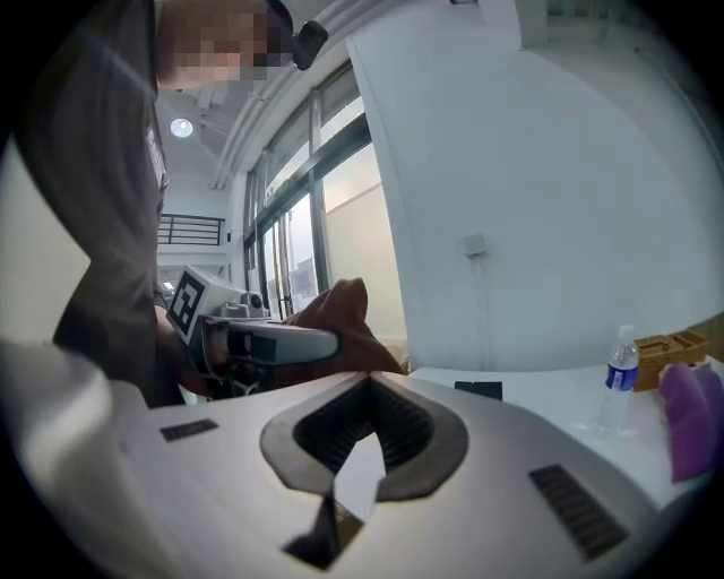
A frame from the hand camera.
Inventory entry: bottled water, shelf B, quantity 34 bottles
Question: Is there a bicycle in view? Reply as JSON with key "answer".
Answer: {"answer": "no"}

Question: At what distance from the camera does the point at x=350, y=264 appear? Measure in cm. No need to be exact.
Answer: About 140 centimeters.

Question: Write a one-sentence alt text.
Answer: A fisheye view past a gripper's jaws shows a person in dark clothing beside a white table in a bright room.

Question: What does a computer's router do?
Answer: A router directs data between networks, such as between a home network and the internet.

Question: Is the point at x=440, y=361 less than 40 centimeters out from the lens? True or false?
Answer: False.

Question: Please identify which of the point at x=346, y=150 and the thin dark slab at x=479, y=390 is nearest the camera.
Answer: That's the thin dark slab at x=479, y=390.

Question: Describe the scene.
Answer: A wide-angle camera looks over a pale gripper with dark jaws in a white-walled room with tall windows. A person in dark clothing stands at the left near another device with a black-and-white marker. On the right, a white table holds a clear bottle, a woven brown basket and something purple.

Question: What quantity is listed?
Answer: The listed quantity is 34 bottles.

